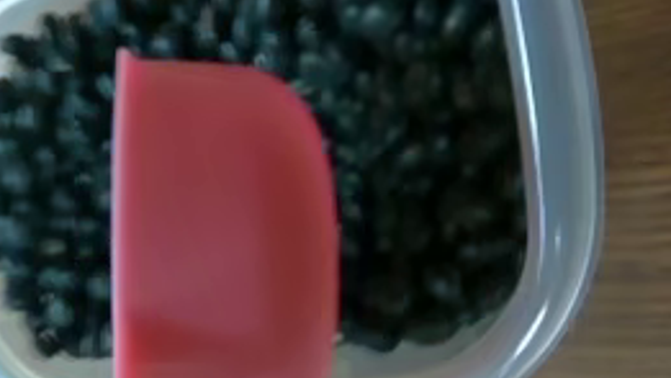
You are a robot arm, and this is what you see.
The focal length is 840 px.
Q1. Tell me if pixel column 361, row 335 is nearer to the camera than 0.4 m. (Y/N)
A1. Y

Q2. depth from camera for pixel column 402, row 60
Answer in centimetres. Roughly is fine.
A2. about 18 cm

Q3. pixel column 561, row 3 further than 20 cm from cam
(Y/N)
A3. N

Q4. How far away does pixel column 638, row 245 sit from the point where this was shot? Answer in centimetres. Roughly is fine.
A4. about 21 cm

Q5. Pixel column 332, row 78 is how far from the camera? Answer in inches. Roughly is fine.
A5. about 7 in

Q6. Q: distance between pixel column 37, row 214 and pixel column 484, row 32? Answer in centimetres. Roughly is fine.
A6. about 12 cm

